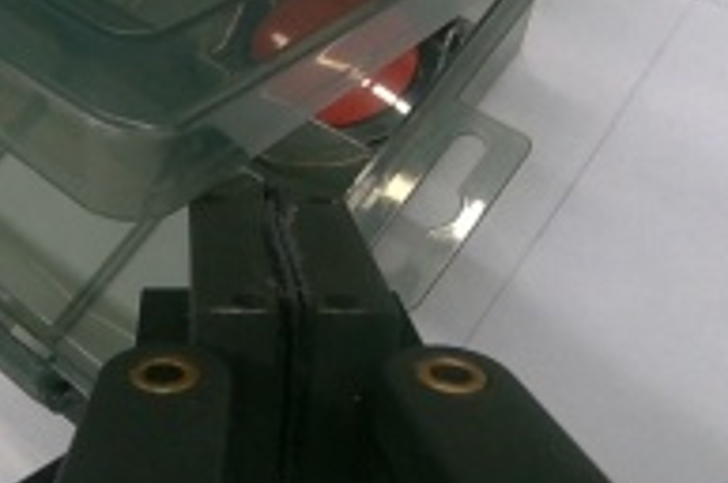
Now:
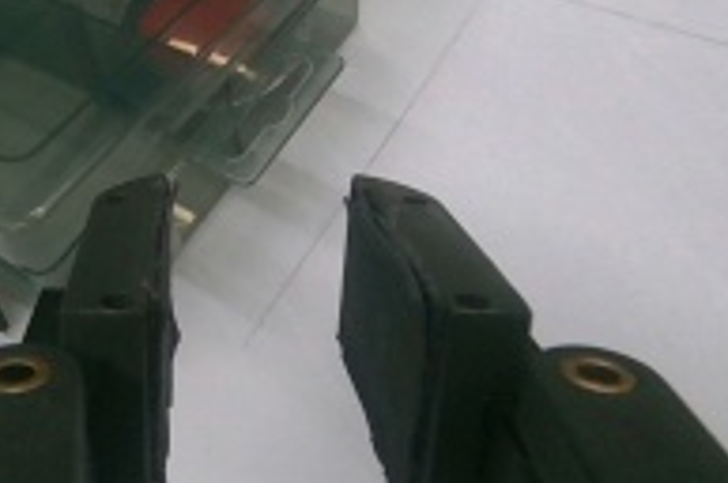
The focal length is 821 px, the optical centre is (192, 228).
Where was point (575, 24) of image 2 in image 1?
out of view
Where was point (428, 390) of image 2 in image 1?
on the gripper
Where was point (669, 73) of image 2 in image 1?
out of view
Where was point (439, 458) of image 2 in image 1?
on the gripper
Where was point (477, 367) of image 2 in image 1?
on the gripper
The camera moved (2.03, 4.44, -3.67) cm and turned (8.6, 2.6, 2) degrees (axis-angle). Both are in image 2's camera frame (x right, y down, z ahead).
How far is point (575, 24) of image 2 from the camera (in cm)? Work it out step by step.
Same point in image 1: out of view, so can't triangulate
Estimated depth ≈ 22.8 cm
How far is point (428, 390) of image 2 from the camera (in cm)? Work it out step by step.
Same point in image 1: it moves with the camera, so can't triangulate
Estimated depth ≈ 7.9 cm
